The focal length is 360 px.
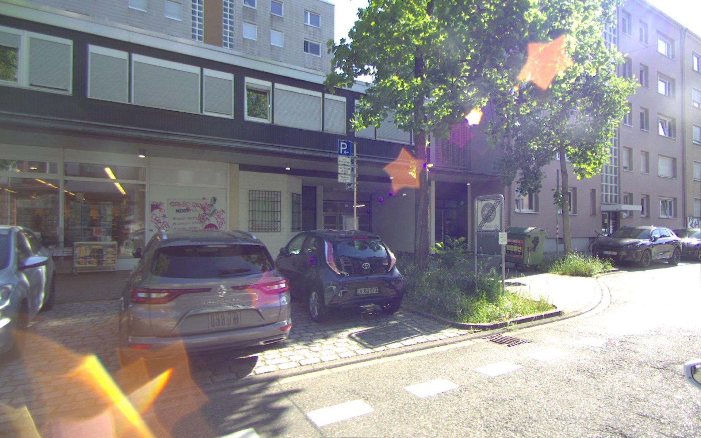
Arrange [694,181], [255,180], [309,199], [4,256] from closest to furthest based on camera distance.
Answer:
[4,256] < [255,180] < [309,199] < [694,181]

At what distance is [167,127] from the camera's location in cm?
1174

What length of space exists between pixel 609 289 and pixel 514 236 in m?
3.49

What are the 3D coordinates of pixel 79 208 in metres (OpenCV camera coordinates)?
(-8.16, -0.37, 10.73)

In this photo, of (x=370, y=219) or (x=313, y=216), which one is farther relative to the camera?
(x=370, y=219)

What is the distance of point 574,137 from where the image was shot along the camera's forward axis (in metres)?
11.4

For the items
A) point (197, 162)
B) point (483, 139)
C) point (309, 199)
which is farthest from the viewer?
point (309, 199)

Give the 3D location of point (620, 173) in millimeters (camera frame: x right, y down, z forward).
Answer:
(16658, -2873, 22428)

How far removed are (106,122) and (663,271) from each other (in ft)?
62.4

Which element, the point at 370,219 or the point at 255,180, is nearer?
the point at 255,180

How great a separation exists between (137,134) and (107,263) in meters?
3.95

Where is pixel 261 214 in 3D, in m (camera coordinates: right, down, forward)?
(-3.42, -0.25, 13.46)

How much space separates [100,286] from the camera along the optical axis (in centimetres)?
810

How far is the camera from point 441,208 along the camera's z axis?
18577 millimetres

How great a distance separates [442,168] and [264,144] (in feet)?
29.6

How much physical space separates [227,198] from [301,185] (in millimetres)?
4913

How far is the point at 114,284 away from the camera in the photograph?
8.39 m

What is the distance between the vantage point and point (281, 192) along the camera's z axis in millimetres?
13692

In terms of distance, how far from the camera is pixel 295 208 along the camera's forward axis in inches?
582

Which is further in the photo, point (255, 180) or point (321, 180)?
point (321, 180)

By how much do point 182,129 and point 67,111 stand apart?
9.90 ft

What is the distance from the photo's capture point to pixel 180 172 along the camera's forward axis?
12.0 metres

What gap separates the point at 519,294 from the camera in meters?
7.27
